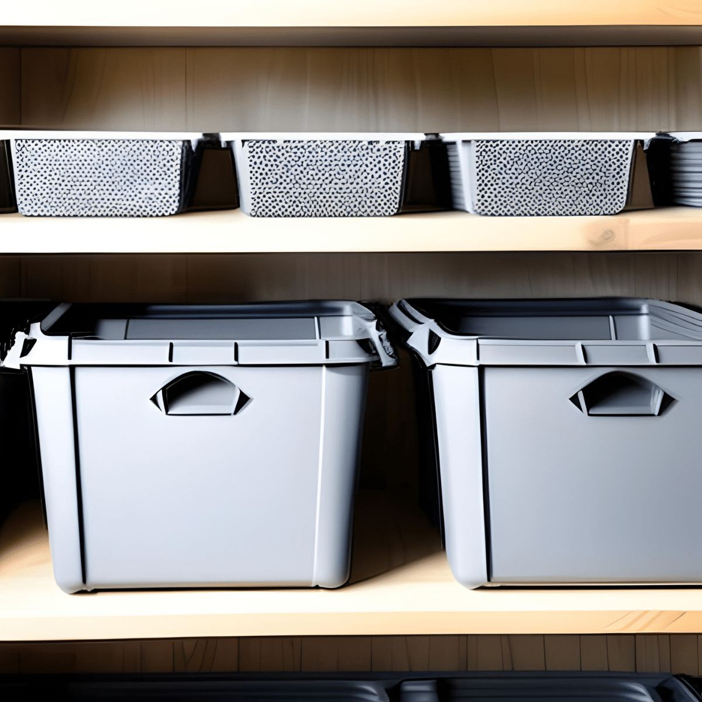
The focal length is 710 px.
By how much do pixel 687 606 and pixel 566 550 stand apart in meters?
0.15

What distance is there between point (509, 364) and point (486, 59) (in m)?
0.66

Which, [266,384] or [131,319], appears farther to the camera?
[131,319]

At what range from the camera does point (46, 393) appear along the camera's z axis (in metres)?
0.79

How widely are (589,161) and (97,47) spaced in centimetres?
82

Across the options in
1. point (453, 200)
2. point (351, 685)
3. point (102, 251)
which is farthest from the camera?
point (351, 685)

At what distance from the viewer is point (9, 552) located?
96 cm

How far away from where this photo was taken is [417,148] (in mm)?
875

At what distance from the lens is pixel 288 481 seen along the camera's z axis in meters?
0.82

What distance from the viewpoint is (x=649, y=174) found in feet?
3.42

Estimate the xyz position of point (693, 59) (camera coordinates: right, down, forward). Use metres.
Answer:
(0.58, -0.49, 1.19)

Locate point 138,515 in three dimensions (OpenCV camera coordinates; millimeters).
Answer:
(-245, 190, 816)

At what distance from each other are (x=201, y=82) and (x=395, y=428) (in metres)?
0.69

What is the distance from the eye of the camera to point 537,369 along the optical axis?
80 centimetres

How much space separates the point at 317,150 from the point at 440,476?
428mm

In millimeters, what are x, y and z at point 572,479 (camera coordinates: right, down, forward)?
(256, 149, 816)

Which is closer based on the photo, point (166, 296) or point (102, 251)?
point (102, 251)

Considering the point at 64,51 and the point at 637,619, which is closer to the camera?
the point at 637,619

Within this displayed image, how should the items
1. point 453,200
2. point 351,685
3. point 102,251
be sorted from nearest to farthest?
point 102,251, point 453,200, point 351,685

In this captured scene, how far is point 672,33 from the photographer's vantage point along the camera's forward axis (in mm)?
1025

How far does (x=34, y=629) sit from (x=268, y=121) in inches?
33.0

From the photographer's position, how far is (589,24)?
78cm

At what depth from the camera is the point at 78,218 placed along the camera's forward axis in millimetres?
818
